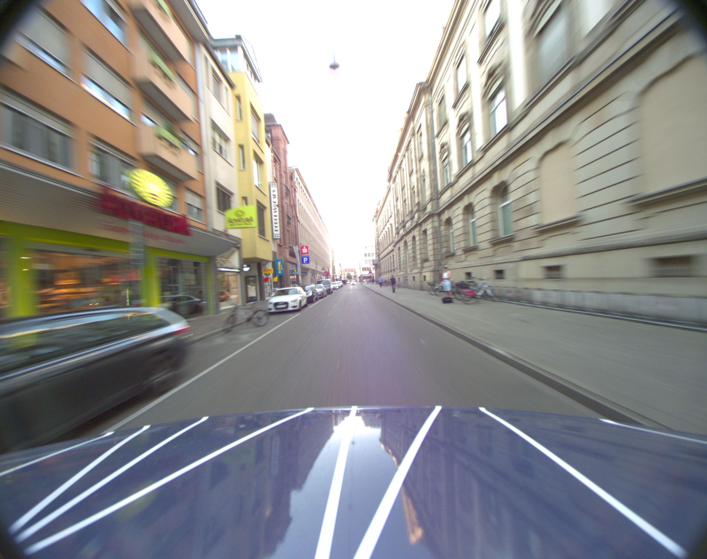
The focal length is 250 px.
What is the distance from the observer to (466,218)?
1649 cm

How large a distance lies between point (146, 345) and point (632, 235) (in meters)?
11.2

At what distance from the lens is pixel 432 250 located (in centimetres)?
2137

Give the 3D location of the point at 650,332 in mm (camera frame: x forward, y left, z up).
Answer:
(5478, -6532, -1103)

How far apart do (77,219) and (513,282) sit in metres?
15.1

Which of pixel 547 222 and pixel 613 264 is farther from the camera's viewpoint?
pixel 547 222

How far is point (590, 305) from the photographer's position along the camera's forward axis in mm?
6781

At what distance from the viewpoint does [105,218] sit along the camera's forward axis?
6.29 m

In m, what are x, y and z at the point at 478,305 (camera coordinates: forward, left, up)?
(11.62, -5.76, -1.09)

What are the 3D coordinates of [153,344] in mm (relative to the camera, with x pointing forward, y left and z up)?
(3893, 3164, -977)

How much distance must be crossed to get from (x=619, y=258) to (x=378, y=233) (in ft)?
203

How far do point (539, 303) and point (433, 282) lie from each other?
434 inches

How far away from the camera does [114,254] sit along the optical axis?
27.6 feet

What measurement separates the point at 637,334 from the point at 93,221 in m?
13.5

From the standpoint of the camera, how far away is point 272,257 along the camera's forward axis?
20.9 m

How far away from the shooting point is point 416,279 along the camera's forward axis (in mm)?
25412

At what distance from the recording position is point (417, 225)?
79.3 feet

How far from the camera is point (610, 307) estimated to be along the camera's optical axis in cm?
705

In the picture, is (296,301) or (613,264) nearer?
(613,264)

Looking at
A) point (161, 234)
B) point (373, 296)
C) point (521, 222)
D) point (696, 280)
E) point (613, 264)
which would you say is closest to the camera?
point (696, 280)

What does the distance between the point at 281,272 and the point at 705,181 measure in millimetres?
24510

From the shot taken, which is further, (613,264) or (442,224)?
(442,224)

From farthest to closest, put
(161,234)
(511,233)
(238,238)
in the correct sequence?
(238,238) → (511,233) → (161,234)
